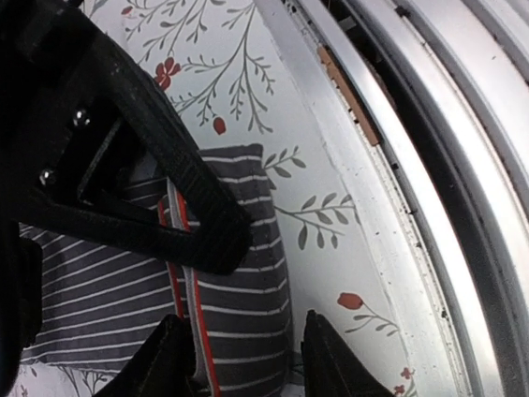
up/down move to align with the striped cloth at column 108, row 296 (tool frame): Down 3 centimetres.
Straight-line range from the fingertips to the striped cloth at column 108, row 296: 8 centimetres.
